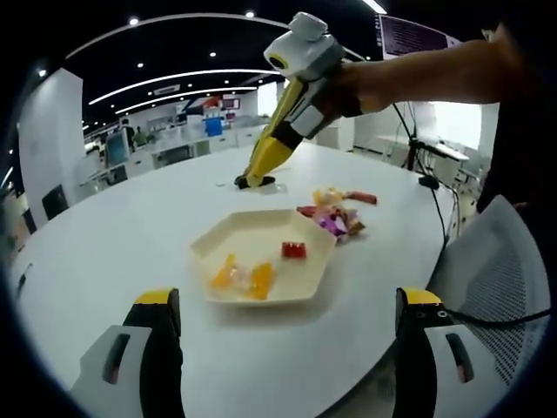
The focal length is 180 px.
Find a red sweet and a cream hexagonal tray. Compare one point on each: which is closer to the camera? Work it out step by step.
Red sweet: pixel (292, 249), depth ~ 27.5 cm
Cream hexagonal tray: pixel (228, 243), depth ~ 30.4 cm
Compare the depths: 27.5 < 30.4
Answer: red sweet
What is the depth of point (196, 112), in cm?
504.3
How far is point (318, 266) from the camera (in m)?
0.253
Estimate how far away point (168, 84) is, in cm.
391.4
